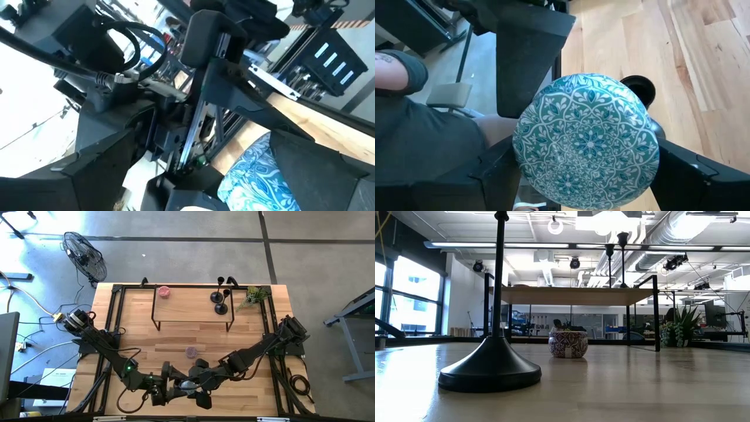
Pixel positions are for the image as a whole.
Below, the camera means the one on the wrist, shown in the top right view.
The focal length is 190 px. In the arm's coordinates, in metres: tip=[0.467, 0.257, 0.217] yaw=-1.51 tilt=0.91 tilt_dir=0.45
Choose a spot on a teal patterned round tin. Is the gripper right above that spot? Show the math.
Teal patterned round tin: at (586, 140)
Where the gripper would land: (584, 137)
Gap right in the picture ≈ 0.011 m
Gap up in the picture ≈ -0.011 m
Picture right, in the arm's axes = (cos(yaw), sin(yaw)) = (cos(-1.51), sin(-1.51)) = (0.061, -0.998)
Picture up, in the arm's axes = (-sin(yaw), cos(yaw)) = (0.998, 0.061)
Move = gap right × picture right + gap up × picture up = 0.011 × (0.061, -0.998) + (-0.011) × (0.998, 0.061) = (-0.010, -0.012) m
Target = tip + move = (0.467, 0.257) + (-0.010, -0.012) = (0.457, 0.245) m
Length of the move = √((-0.010)² + (-0.012)²) = 0.016 m
Lined up (within 0.02 m)? 0.016 < 0.02, so yes
